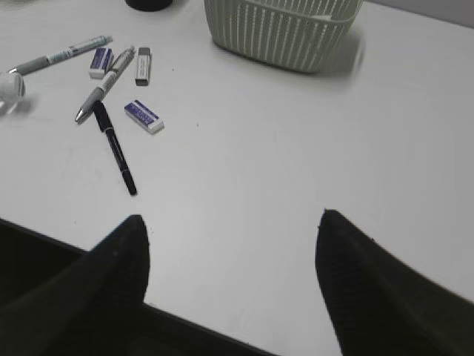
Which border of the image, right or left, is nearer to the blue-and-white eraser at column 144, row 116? Left
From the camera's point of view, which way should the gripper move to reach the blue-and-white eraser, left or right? Left
